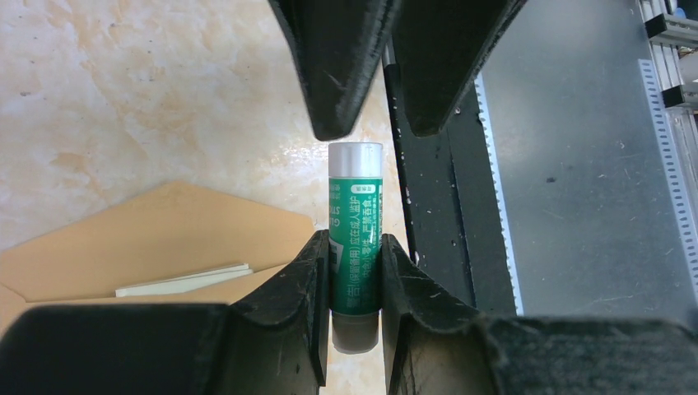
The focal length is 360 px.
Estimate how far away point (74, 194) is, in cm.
25.8
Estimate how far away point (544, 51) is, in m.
0.487
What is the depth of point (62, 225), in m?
0.252
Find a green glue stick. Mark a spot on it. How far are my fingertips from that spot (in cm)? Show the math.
Where the fingertips would meet: pixel (354, 243), depth ≈ 14.9 cm
Green glue stick: pixel (355, 156), depth ≈ 11.8 cm
Ahead = object depth - fingertip depth = 11.8 - 14.9 = -3.1 cm
Right of the fingertips ≈ 0.0 cm
Down from the fingertips ≈ -3.3 cm
Distance = √(ahead² + right² + down²) = √((-3.1)² + 0.0² + (-3.3)²) = 4.5 cm
